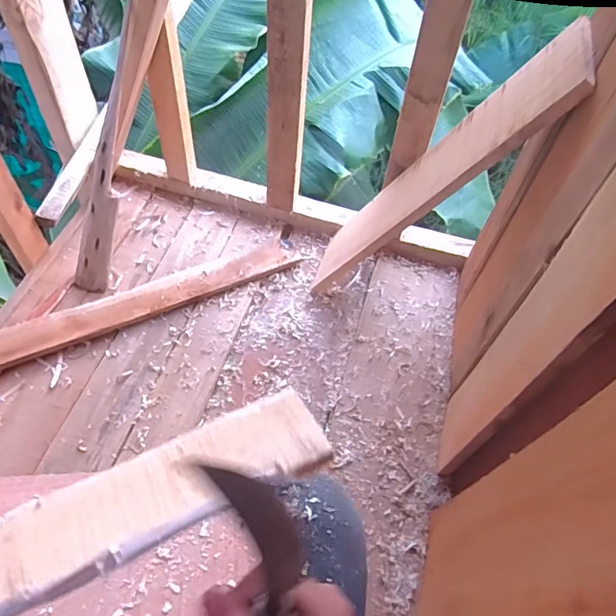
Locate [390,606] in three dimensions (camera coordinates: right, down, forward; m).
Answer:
(0.097, 0.350, 0.558)

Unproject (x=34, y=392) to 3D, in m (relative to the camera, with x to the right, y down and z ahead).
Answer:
(-0.394, 0.121, 0.687)

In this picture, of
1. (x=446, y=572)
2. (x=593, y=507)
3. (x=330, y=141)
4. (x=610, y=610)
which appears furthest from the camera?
(x=330, y=141)

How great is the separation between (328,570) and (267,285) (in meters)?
0.498

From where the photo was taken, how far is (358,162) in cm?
151.3

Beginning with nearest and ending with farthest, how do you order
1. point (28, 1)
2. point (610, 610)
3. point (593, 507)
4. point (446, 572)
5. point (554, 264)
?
1. point (610, 610)
2. point (593, 507)
3. point (554, 264)
4. point (446, 572)
5. point (28, 1)

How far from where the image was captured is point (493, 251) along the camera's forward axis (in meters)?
0.654

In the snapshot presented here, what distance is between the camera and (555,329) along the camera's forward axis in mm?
397

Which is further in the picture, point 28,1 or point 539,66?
point 28,1

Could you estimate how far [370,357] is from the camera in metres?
0.749

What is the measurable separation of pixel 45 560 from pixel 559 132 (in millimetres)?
573

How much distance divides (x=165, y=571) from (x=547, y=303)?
0.399m

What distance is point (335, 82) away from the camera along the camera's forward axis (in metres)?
1.614

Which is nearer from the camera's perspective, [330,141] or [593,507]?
[593,507]

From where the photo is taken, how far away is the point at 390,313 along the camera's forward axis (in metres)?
0.799

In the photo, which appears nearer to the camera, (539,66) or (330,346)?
(539,66)

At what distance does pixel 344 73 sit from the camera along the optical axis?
64.23 inches

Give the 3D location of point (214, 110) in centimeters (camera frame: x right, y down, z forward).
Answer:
(-30.3, -63.8, 154.4)

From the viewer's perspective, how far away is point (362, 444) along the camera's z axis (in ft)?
2.186

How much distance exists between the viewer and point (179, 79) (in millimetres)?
748

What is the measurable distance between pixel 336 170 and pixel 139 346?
3.022 ft

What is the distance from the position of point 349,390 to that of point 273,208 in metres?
0.367

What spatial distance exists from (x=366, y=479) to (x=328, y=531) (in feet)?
0.766
